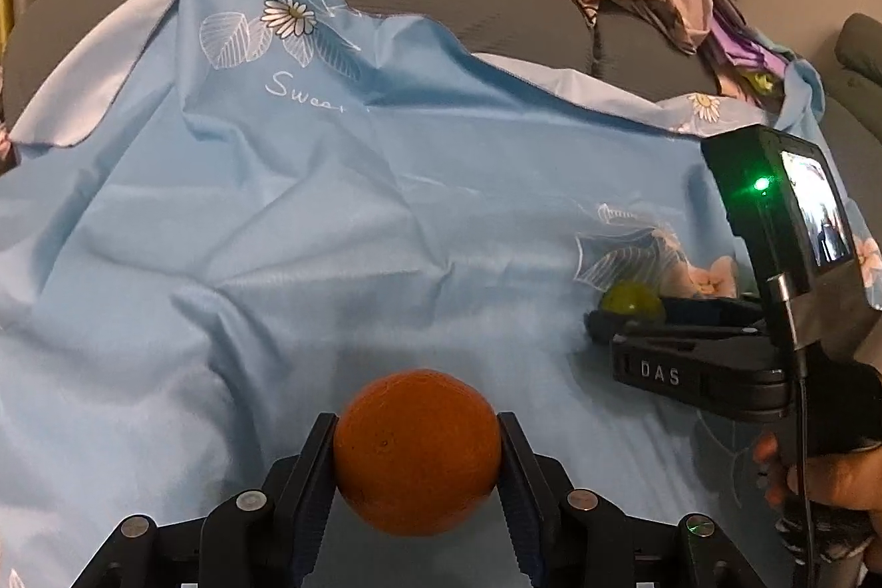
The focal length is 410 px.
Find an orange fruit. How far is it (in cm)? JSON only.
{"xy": [416, 445], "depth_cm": 9.1}
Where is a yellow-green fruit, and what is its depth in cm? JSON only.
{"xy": [630, 298], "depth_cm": 21.9}
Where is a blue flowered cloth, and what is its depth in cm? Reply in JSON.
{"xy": [194, 331], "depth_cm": 14.2}
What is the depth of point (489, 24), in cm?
38.3
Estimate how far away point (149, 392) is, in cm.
12.3
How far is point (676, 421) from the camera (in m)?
0.20
